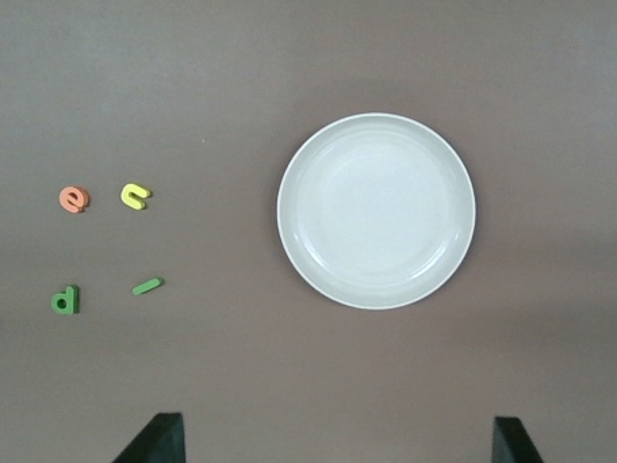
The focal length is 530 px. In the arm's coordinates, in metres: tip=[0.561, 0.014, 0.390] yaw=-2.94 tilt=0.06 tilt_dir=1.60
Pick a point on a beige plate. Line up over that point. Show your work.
Beige plate: pixel (375, 210)
Spot straight below the gripper: (367, 230)
Gap right in the picture ≈ 0.008 m
Gap up in the picture ≈ 0.021 m
Picture right, in the arm's axes = (cos(yaw), sin(yaw)) = (cos(-2.94), sin(-2.94)) = (-0.980, -0.200)
Picture up, in the arm's axes = (-sin(yaw), cos(yaw)) = (0.200, -0.980)
Move = gap right * picture right + gap up * picture up = 0.008 * (-0.980, -0.200) + 0.021 * (0.200, -0.980) = (-0.004, -0.022) m
Target = tip + move = (0.561, 0.014) + (-0.004, -0.022) = (0.557, -0.008) m
Length of the move = sqrt((-0.004)^2 + (-0.022)^2) = 0.022 m
Lined up already (within 0.02 m)? 0.022 >= 0.02, so no
